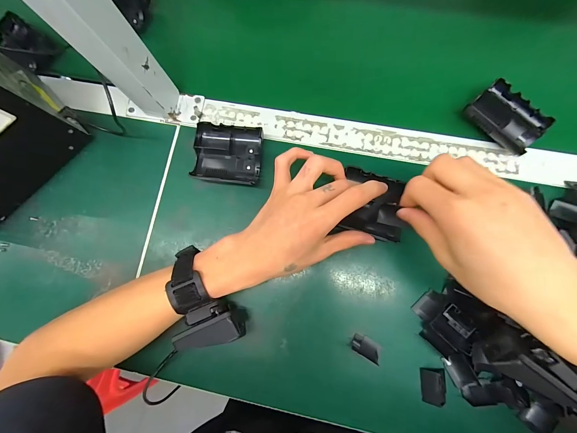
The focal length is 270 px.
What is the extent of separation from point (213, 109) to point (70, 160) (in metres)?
0.19

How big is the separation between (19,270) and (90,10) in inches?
12.32

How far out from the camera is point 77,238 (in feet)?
1.09

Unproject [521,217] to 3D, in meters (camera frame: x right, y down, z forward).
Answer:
(0.157, 0.001, 0.181)

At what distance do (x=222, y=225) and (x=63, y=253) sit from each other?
20.2 centimetres

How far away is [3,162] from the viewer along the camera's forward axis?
0.29m

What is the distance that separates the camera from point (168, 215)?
33.2cm

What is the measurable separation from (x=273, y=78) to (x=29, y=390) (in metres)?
0.50

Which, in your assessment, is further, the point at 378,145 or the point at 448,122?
the point at 448,122

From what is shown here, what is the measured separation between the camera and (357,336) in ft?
0.96

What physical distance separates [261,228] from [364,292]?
5.56 inches

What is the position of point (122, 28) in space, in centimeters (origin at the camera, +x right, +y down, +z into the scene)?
(-14.8, -16.8, 24.1)

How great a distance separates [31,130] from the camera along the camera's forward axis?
28.4cm

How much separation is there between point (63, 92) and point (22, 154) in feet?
0.39

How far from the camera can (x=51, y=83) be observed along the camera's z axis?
365 mm

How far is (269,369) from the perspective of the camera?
0.974 feet

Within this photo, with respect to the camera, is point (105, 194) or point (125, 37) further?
point (105, 194)

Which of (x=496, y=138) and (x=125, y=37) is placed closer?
(x=125, y=37)

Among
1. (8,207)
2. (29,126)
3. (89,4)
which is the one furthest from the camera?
(8,207)

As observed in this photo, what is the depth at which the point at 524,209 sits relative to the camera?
18.3 centimetres

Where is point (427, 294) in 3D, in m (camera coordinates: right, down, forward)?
(0.153, 0.086, 0.296)

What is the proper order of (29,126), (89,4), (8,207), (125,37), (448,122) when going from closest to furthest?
1. (89,4)
2. (125,37)
3. (29,126)
4. (8,207)
5. (448,122)

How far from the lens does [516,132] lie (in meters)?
0.30
